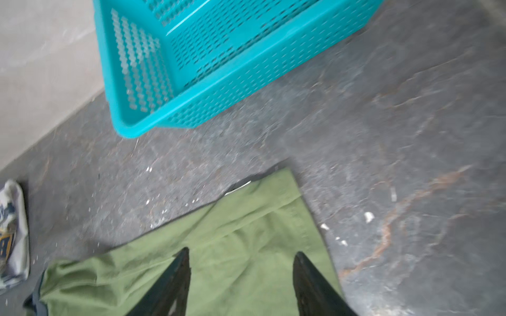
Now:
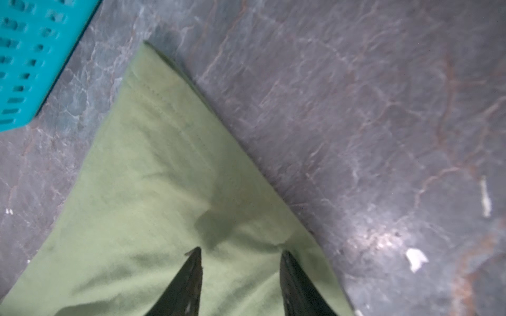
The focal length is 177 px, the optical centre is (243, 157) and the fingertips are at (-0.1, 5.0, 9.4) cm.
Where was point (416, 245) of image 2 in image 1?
[369, 210]
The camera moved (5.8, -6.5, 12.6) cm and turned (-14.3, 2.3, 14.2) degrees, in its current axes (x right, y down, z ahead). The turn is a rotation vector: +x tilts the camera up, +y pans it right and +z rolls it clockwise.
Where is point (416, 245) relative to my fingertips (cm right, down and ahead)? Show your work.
Same point in image 1: (369, 210)
Lens distortion: small
Without the rotation = (369, 210) rotated by (14.3, -2.3, -14.2) degrees = (360, 134)
Parallax in y = 134 - 245 = -111 px
Pixels from centre = 134 - 157 = -23 px
Depth = (focal length · move down - pixels from centre · move ahead) / parallax = (177 · (-6.5) - (-23) · 12.6) / (-111) = (-1150.5 - (-289.8)) / (-111) = -860.7 / (-111) = 7.8 cm
Right of the camera ≈ 7.6 cm
Down from the camera ≈ 3.6 cm
Offset = (right, down, depth) - fingertips = (7.6, 3.6, 7.8) - (-0.1, 5.0, 9.4) = (7.7, -1.4, -1.6) cm
Between the fingers? no
